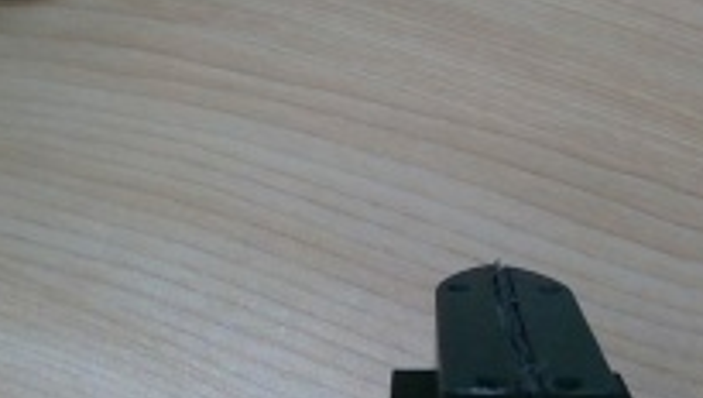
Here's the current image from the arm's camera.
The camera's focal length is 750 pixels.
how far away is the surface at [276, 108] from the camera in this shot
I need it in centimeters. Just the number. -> 19.9
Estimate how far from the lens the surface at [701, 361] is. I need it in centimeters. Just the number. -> 13.9
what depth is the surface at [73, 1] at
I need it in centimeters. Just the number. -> 23.6
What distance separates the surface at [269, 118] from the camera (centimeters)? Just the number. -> 19.7
